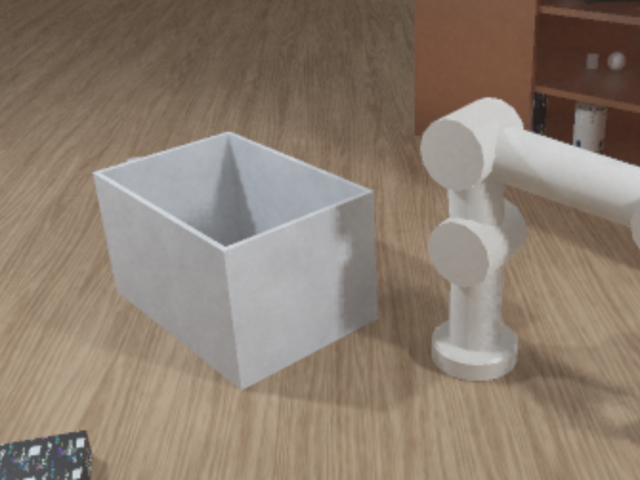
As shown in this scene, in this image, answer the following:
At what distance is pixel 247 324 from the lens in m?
1.091

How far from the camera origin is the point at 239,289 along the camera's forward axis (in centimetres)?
106.2

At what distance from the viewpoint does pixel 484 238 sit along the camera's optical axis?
1009 millimetres

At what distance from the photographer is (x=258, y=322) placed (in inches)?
43.43

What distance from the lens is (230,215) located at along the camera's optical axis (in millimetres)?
1485

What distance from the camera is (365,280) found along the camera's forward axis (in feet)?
3.993

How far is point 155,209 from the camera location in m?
1.152

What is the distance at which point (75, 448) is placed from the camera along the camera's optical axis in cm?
97.6

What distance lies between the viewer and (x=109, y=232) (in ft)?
4.339

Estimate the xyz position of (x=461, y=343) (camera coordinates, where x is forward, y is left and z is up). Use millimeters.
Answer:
(1116, -198, -145)
